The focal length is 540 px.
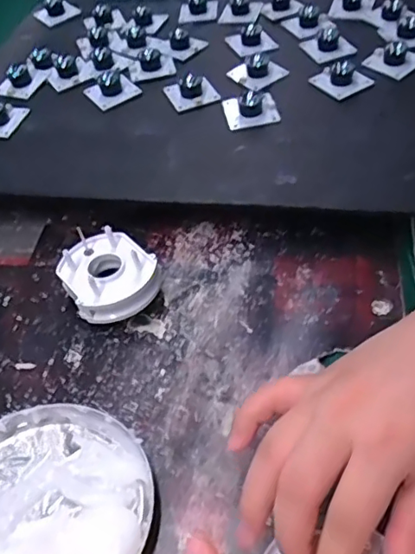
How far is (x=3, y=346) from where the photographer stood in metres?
0.388

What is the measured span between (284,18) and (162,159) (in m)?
0.263

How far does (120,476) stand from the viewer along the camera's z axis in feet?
0.999

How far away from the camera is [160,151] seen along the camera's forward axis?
464 millimetres

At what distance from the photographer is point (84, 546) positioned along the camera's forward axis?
267 mm

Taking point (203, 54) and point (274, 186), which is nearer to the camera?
point (274, 186)

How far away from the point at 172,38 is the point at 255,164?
0.218 metres

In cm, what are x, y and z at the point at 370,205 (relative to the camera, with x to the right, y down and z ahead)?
(11.9, -5.2, 39.1)

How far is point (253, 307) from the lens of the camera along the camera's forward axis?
1.249 ft

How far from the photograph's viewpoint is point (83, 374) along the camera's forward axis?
365 mm

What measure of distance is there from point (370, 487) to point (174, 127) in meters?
0.368

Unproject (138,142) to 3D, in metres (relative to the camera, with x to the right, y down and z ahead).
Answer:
(-0.058, -0.114, 0.479)

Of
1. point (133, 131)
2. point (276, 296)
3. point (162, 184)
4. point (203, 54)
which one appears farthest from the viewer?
point (203, 54)

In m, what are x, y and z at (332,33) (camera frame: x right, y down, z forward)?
(0.124, -0.238, 0.544)

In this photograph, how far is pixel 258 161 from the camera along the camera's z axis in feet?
1.461

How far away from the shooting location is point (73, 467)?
311mm

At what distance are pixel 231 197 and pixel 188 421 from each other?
0.177m

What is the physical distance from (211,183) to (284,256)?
0.082m

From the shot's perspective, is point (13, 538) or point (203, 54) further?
point (203, 54)

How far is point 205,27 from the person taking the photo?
628mm

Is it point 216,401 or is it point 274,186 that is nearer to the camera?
point 216,401

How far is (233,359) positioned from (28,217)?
0.238m

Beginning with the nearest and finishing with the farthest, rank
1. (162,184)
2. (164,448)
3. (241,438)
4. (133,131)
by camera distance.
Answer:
(241,438), (164,448), (162,184), (133,131)
